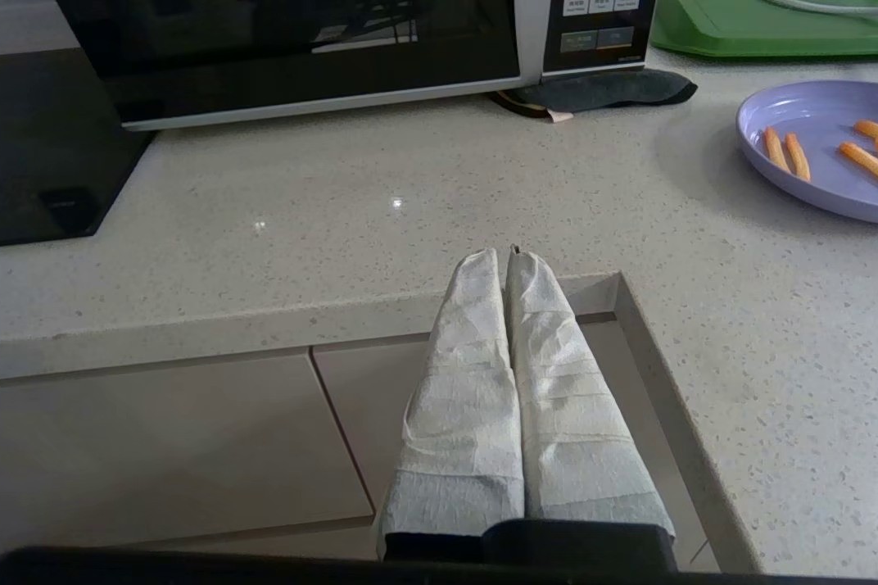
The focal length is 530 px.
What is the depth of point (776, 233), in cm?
36.3
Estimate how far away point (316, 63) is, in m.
0.452
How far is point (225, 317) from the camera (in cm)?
34.3
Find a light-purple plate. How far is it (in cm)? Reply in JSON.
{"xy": [812, 109], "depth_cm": 46.4}
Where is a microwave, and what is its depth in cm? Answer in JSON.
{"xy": [201, 62], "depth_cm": 44.1}
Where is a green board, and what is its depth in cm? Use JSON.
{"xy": [703, 27], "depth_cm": 56.9}
